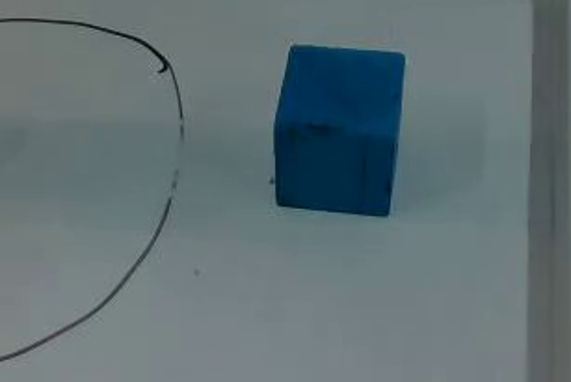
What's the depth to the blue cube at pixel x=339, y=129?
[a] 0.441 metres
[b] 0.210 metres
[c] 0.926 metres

a

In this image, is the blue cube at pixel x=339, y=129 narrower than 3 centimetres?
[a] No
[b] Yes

a

